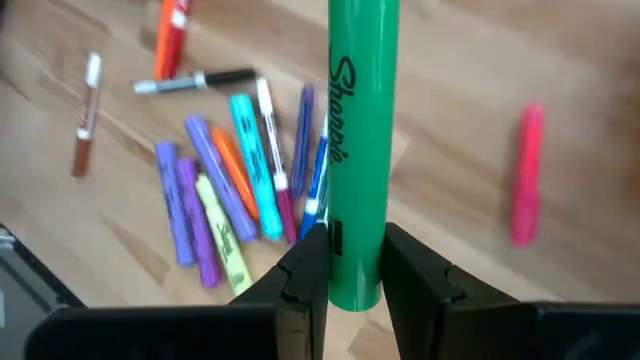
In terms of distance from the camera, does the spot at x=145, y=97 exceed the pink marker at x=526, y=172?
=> Yes
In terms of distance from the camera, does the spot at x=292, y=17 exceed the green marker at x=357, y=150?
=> Yes
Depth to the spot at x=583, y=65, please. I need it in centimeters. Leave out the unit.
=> 19.1
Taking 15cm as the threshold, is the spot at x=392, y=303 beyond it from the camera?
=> No
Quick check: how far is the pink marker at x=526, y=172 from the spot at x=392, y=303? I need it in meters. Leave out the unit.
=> 0.165
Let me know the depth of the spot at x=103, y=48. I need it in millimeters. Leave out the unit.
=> 336
